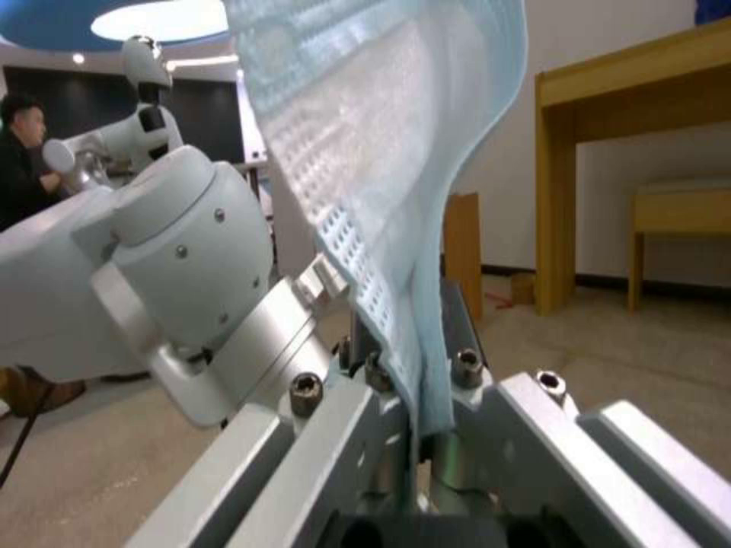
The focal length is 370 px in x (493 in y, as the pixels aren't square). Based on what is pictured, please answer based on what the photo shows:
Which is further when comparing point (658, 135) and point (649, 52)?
point (658, 135)

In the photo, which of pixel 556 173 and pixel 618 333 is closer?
pixel 618 333

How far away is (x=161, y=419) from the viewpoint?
126.2cm

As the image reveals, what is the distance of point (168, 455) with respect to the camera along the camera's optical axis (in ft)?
3.472

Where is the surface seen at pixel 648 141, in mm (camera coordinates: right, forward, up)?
(1271, 1665, 448)

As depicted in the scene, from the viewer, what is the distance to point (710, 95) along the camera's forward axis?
140.7cm

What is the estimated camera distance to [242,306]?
231mm

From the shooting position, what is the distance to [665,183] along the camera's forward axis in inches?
59.54

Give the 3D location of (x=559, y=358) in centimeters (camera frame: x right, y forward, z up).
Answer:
(67.8, 130.2, -22.3)

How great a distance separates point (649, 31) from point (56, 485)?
2.457 metres

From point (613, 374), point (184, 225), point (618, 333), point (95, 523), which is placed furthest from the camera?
point (618, 333)

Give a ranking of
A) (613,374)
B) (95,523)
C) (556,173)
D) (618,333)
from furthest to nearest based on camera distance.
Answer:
1. (556,173)
2. (618,333)
3. (613,374)
4. (95,523)

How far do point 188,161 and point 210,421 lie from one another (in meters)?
0.123

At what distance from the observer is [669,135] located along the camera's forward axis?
1.614 meters

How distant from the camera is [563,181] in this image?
1732mm

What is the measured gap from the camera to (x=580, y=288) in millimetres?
1926

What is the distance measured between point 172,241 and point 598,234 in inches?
82.19

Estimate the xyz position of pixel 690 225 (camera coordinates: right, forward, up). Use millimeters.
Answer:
(1242, 1417, 139)

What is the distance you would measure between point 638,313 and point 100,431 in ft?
6.822

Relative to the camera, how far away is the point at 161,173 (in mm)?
220

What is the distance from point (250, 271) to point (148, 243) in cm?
5.8

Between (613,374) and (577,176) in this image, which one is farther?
(577,176)

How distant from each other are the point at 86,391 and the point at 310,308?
184.8 centimetres
